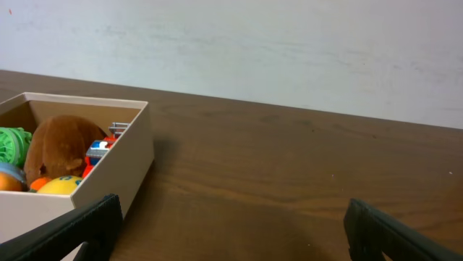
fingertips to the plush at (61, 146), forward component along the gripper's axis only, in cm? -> Approx. 17.2 centimetres
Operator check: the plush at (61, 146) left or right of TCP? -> Left
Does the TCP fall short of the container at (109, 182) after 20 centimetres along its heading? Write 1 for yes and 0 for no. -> 0
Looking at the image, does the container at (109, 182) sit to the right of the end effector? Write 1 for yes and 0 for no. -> 0
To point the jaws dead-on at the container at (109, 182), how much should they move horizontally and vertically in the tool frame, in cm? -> Left 12.1 centimetres, then down 7.5 centimetres
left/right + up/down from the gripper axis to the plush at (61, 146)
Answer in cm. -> Left 20.2 centimetres, then down 6.3 centimetres
